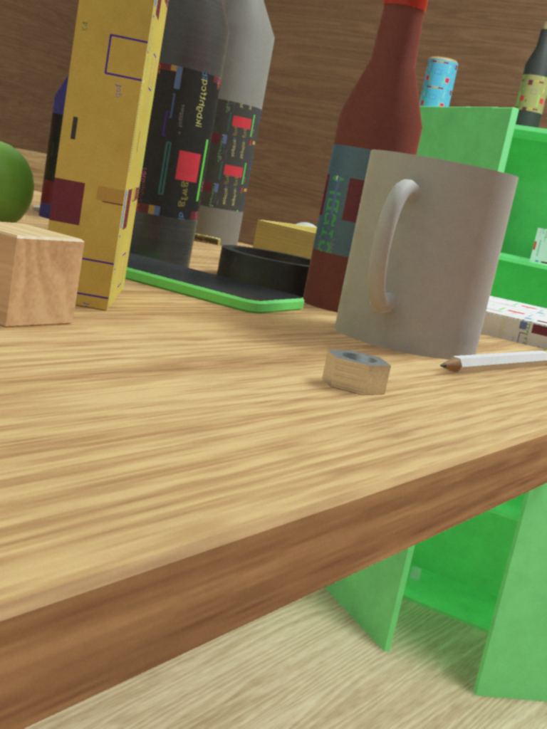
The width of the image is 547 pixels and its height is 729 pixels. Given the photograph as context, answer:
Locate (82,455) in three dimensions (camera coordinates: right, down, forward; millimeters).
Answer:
(-53, 25, 246)

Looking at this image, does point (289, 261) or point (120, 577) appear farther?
point (289, 261)

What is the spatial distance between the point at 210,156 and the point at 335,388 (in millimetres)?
631

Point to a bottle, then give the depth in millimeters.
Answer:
(362, 130), 610 millimeters

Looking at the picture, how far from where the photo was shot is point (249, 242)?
4095 millimetres

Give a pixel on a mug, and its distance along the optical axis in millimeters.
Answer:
(424, 254), 507 millimeters

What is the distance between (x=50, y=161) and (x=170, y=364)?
0.60 meters

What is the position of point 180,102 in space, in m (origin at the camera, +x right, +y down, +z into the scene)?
(-0.069, -0.195, 0.661)

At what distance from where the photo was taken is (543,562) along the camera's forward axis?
1.68 meters

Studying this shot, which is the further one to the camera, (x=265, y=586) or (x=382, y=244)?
(x=382, y=244)

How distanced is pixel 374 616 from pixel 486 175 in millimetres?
1515

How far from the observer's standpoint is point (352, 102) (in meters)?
0.62

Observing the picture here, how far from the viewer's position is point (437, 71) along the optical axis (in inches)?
77.26

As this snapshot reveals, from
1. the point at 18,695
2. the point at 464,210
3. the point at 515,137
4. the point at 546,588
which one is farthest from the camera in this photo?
the point at 515,137

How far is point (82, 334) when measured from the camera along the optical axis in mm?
399

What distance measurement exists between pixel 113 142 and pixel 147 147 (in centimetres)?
22.4

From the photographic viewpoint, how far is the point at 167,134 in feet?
2.18

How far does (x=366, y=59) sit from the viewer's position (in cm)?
374.2

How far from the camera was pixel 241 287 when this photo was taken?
60.5 centimetres
